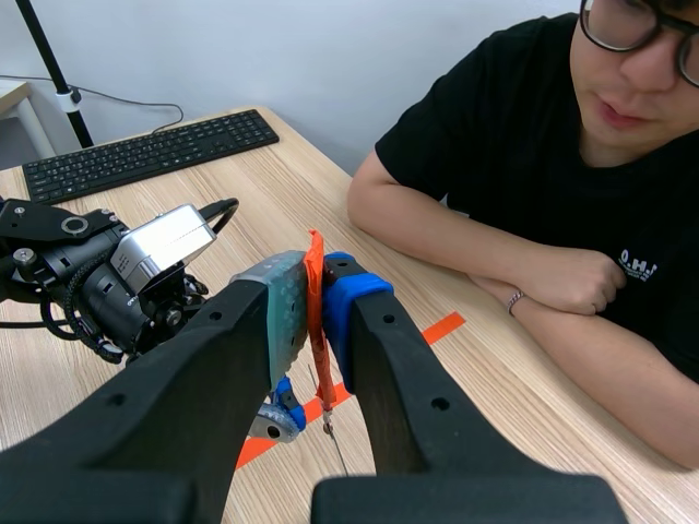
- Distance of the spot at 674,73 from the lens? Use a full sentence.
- In this image, the depth of the spot at 674,73 is roughly 28.6 cm.
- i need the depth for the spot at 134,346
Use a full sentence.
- The camera's distance to the spot at 134,346 comes out to 26.0 cm.
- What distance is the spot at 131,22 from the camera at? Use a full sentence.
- The spot at 131,22 appears at a camera distance of 81.9 cm.
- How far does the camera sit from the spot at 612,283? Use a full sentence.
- The spot at 612,283 lies at roughly 48.9 cm from the camera.
